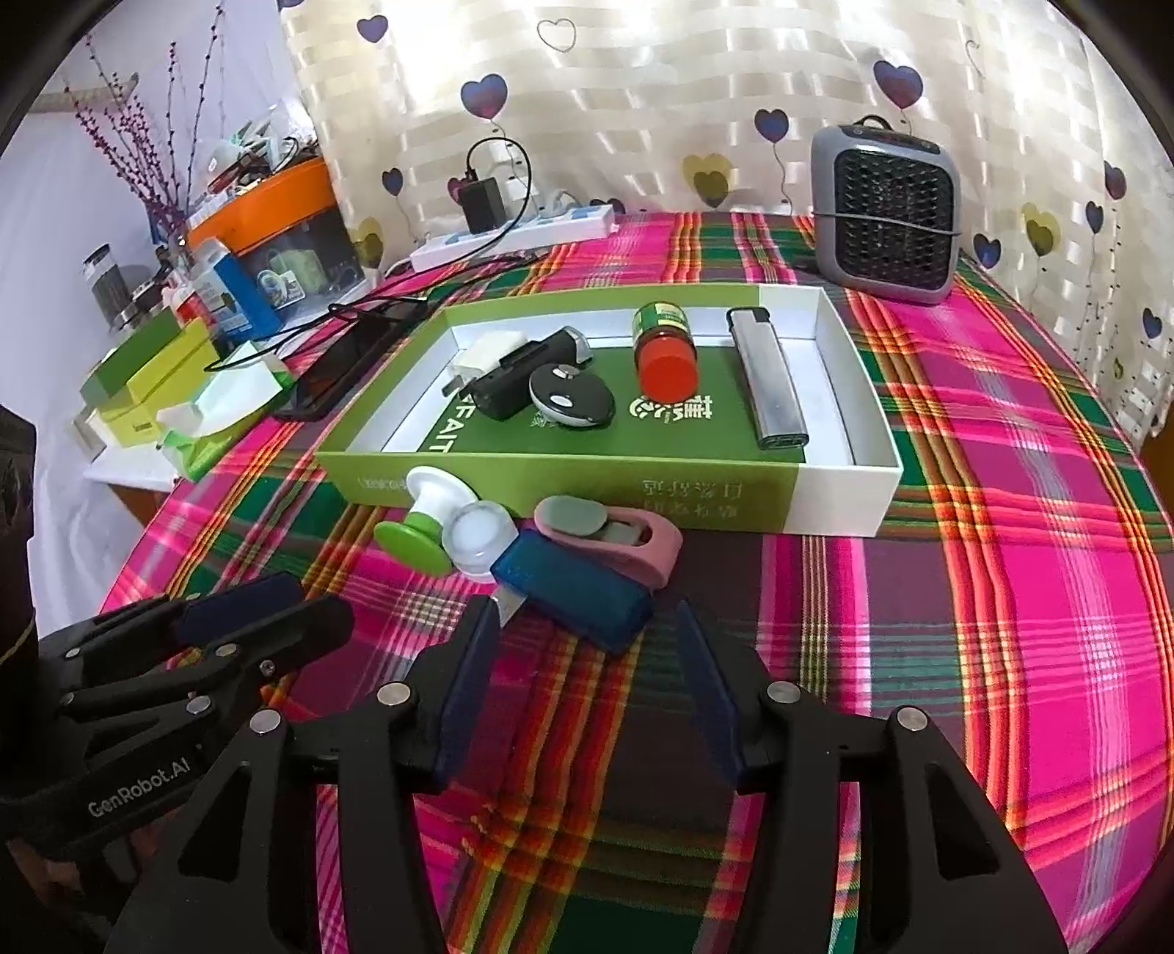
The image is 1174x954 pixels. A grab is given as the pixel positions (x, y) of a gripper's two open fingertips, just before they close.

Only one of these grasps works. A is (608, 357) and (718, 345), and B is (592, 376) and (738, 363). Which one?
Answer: A

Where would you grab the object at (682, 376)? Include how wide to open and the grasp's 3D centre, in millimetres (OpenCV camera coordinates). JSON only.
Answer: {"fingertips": [[621, 370], [706, 361]], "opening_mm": 44, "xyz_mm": [41, -65, 224]}

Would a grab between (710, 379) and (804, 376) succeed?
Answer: Yes

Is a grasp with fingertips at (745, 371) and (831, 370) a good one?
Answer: No

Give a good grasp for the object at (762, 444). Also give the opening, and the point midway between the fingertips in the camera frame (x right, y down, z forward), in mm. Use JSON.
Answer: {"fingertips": [[720, 395], [806, 389]], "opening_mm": 44, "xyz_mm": [85, -47, 196]}

